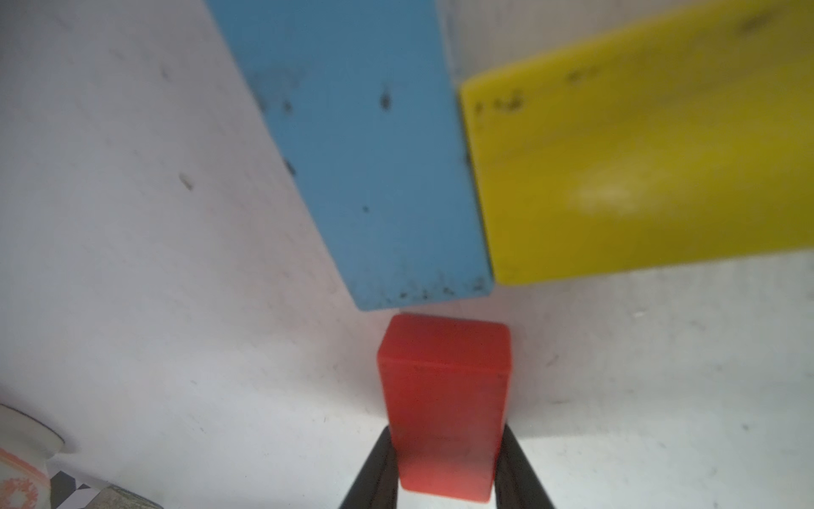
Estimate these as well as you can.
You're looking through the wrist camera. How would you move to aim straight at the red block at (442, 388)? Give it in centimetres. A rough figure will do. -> right: 0 cm, then up: 4 cm
